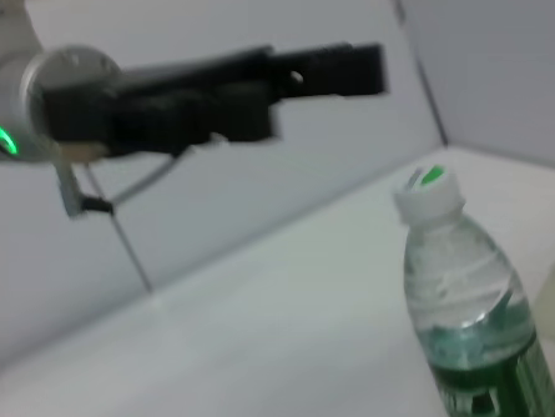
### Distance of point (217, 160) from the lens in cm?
85.4

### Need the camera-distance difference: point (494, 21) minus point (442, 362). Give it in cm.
33.1

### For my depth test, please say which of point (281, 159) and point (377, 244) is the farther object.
point (281, 159)

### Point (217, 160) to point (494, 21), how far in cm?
32.5

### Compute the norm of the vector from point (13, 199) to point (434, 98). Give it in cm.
49.2

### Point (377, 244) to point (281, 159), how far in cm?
18.5

